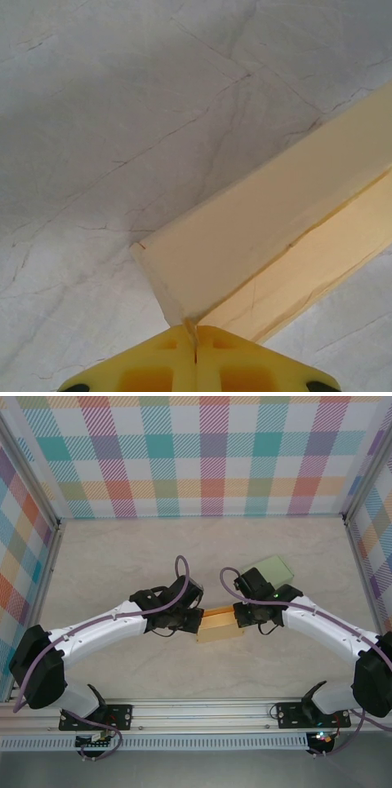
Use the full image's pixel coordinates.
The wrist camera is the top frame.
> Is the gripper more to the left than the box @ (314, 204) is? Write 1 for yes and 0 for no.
1
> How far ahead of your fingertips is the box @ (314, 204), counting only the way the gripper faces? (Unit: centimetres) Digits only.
2.5
